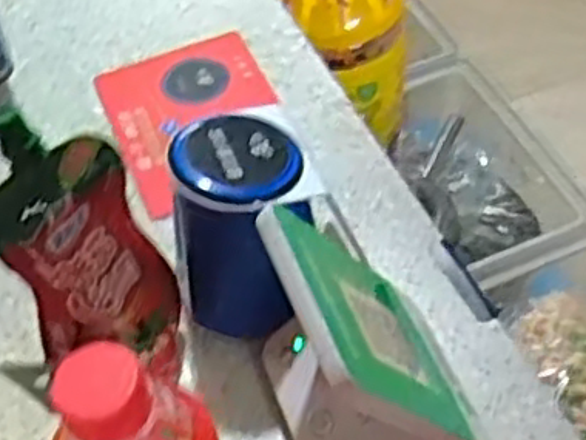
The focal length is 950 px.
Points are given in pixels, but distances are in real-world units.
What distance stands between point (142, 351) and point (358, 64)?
18.75 inches

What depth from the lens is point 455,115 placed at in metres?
1.182

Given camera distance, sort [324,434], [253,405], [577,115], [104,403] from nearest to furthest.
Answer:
[104,403], [324,434], [253,405], [577,115]

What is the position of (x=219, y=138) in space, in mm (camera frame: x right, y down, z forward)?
(-39, -44, 517)

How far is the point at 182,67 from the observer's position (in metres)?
0.740

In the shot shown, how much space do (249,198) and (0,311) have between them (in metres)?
0.215

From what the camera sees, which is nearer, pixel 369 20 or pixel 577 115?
pixel 369 20

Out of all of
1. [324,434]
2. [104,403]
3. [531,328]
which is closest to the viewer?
[104,403]

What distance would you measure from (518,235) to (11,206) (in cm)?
75.3

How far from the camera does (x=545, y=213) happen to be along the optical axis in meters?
1.090

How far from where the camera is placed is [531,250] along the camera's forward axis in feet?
3.217

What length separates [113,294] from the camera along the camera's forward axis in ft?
1.643

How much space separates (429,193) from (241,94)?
1.469 feet

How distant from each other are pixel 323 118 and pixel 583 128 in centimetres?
144.4

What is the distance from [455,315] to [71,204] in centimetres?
24.5

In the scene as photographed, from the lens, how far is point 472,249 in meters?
1.093

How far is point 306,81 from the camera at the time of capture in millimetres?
728

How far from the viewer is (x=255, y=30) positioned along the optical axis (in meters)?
0.757

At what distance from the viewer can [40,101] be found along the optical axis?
74.0 cm

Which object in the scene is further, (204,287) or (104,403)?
(204,287)

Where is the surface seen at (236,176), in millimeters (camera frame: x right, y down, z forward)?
(-29, -23, 498)

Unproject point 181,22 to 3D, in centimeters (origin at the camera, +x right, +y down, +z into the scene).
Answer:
(-9.0, -16.0, 77.8)

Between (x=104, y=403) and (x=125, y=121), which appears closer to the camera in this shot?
(x=104, y=403)
